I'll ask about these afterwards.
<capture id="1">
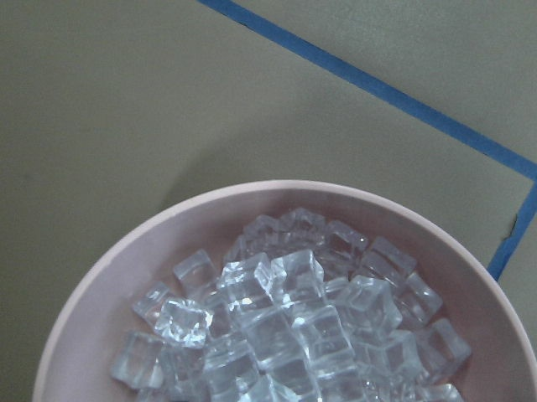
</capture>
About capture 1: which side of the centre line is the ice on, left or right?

Left

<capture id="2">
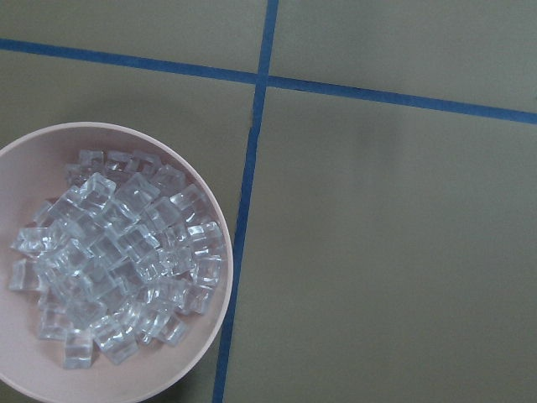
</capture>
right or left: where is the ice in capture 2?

Left

